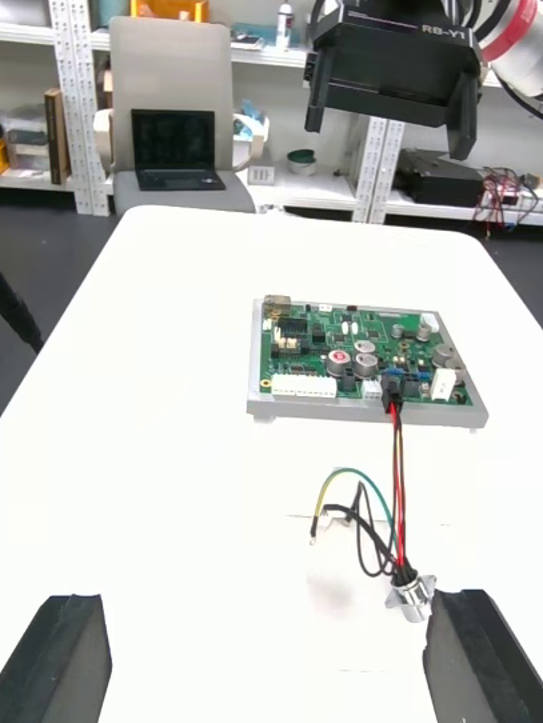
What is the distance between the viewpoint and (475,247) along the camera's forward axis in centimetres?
109.3

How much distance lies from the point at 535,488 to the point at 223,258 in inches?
24.94

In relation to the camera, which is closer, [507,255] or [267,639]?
[267,639]

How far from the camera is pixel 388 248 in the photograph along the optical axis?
105.3 cm

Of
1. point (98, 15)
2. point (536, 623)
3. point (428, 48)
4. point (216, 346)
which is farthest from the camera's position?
point (98, 15)

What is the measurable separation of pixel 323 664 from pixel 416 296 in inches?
25.14

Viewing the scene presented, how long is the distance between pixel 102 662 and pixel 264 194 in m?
2.746

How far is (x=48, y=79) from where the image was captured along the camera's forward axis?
259.3 cm

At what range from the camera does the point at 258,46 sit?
7.550ft

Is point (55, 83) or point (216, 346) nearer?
point (216, 346)

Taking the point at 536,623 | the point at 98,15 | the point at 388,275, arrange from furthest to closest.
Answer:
the point at 98,15
the point at 388,275
the point at 536,623

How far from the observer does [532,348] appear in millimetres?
787

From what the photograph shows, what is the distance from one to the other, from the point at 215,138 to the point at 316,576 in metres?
1.820

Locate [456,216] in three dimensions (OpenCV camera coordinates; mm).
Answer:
(973, -761, 2740)

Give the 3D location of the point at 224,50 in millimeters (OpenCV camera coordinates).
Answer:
(-161, -1080, 1823)

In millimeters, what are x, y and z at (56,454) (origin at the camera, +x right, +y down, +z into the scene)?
(-225, 98, 549)

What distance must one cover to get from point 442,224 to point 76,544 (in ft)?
9.137

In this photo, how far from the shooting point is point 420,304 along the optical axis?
2.856 feet

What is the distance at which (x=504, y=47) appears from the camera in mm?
485

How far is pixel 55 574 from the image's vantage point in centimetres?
44.2

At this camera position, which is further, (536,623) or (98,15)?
(98,15)

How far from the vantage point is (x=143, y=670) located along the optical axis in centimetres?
38.7

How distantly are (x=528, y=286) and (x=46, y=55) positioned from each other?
2533 mm
